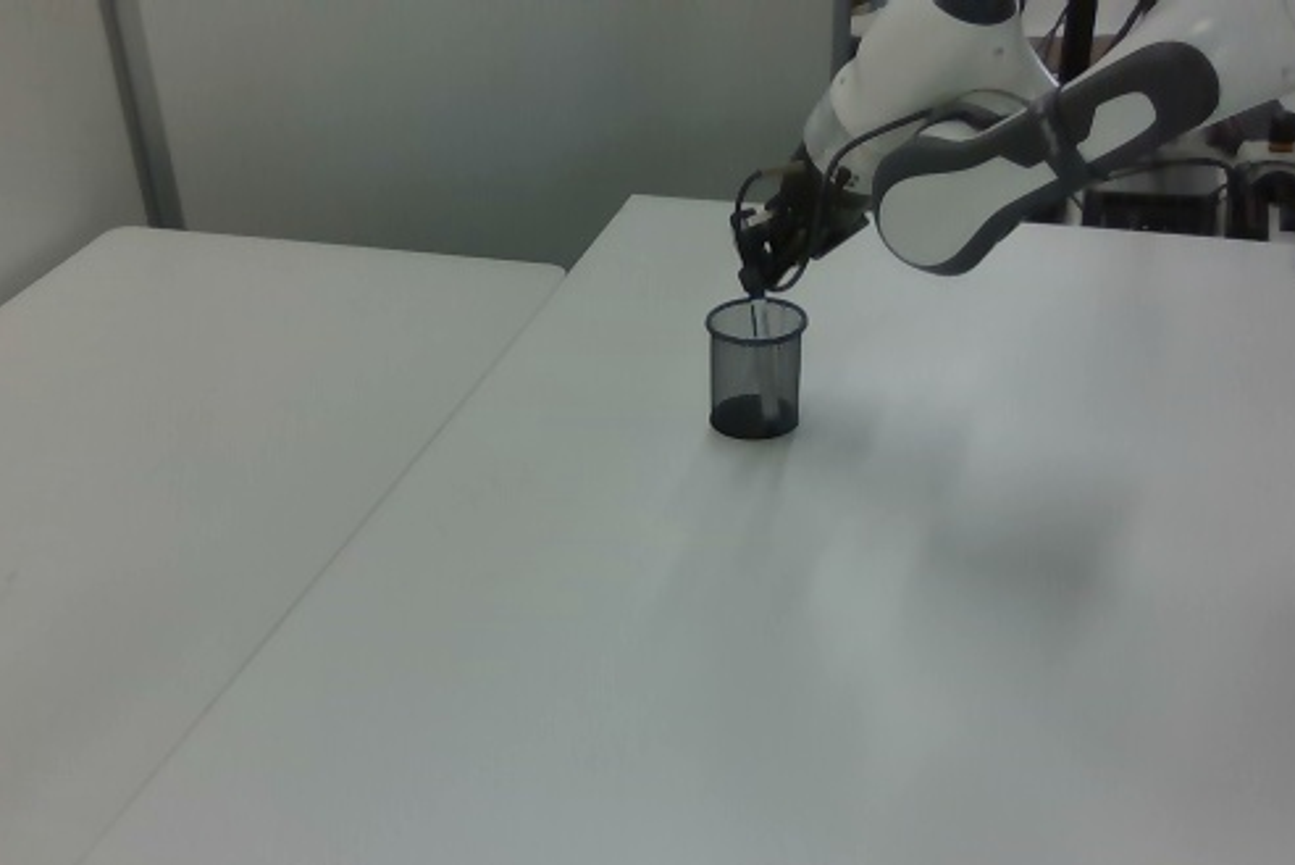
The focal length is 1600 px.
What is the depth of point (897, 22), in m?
1.14
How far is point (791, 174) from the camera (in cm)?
129.9
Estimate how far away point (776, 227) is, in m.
1.33
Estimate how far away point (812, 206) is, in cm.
129.3
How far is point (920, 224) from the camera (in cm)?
111.8
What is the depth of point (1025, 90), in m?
1.14
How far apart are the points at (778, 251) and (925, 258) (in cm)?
24.4
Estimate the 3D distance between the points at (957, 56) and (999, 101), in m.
0.04
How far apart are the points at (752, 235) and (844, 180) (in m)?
0.11
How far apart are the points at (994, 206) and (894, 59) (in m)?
0.15
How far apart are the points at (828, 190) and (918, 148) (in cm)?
16.7
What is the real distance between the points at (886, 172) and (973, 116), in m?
0.07
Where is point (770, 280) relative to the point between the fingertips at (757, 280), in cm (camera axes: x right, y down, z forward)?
1.2, 0.0, -0.1
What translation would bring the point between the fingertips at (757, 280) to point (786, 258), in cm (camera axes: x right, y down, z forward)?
2.2, -1.2, -2.8
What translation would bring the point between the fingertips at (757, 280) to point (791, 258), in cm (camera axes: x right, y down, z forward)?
2.5, -1.1, -3.4
